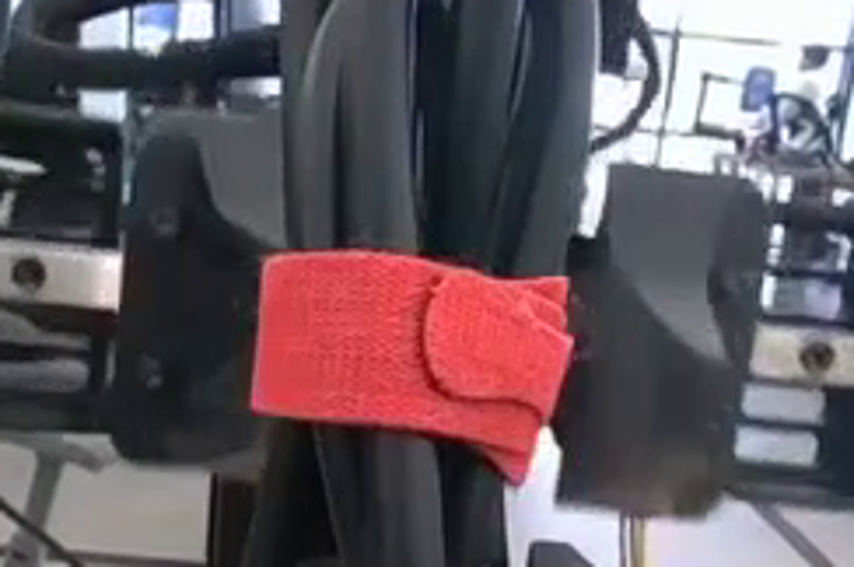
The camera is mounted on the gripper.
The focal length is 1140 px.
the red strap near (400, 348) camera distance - 8.9 centimeters
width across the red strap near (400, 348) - 1.3 centimeters
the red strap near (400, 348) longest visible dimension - 2.5 centimeters
